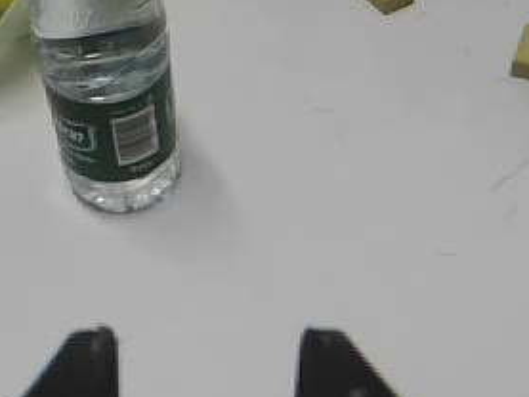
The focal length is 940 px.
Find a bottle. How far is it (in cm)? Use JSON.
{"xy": [98, 8], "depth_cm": 37.3}
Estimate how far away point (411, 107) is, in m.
0.491
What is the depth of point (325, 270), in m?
0.424
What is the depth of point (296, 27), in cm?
54.2
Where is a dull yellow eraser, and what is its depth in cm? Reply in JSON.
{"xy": [528, 63], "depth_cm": 49.3}
